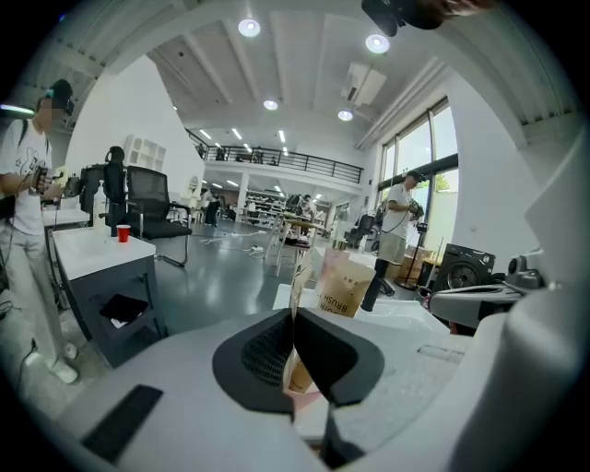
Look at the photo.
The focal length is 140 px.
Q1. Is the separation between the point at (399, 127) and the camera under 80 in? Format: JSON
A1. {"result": false}

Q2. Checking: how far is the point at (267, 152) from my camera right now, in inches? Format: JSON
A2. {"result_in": 225.2}

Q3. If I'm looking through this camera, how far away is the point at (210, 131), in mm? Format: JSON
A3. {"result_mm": 5426}

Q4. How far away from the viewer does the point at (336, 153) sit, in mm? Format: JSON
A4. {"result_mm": 5222}

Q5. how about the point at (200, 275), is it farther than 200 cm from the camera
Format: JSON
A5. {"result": false}

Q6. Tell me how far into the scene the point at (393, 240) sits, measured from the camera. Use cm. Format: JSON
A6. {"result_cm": 151.5}

